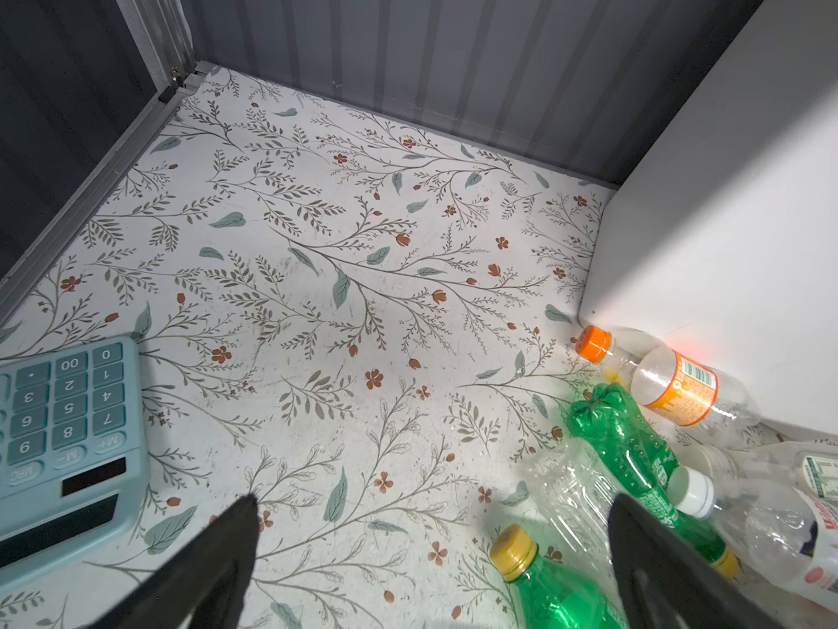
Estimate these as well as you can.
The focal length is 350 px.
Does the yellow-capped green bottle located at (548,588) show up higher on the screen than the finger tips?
no

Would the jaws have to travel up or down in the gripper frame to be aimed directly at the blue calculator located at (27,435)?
down

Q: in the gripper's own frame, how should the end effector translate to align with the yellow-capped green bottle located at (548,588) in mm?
right: 79 mm and down: 169 mm

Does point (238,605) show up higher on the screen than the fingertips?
no

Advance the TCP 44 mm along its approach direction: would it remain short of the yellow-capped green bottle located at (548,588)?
yes

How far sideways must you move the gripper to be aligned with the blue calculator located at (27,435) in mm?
left: 258 mm

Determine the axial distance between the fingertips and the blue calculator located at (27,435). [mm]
roughly 112 mm

